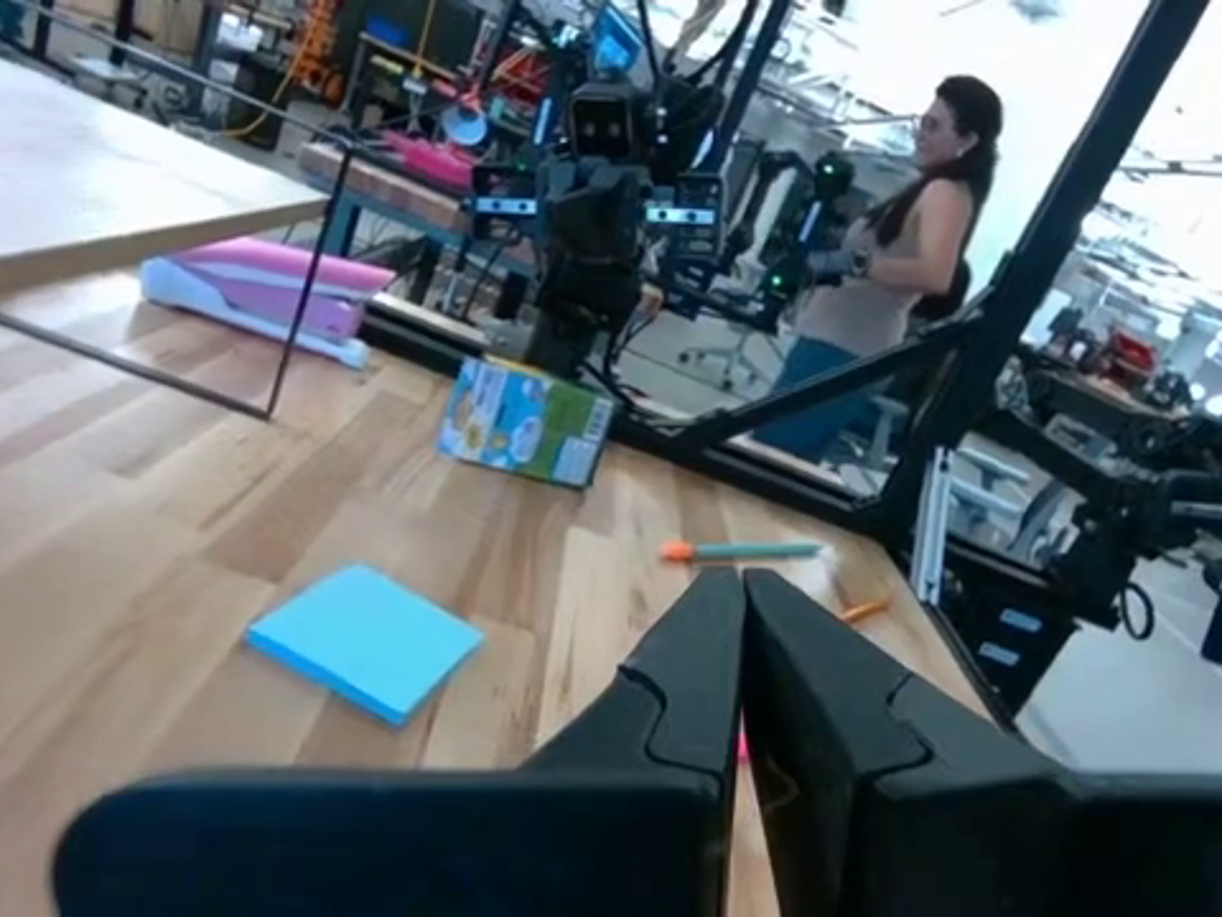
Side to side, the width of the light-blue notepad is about 0.077 m.
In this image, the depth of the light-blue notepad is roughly 0.373 m.
